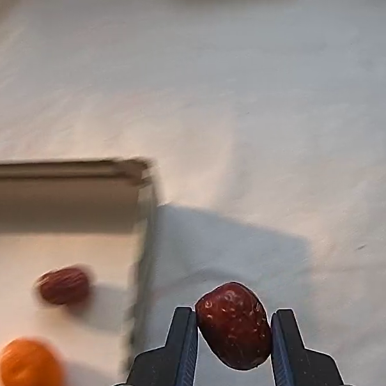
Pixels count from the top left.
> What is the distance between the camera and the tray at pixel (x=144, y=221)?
16 cm
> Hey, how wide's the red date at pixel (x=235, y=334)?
2 cm
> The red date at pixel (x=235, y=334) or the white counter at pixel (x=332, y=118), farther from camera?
the white counter
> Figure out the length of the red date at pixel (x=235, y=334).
3 cm
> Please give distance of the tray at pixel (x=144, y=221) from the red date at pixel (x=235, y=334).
7 cm
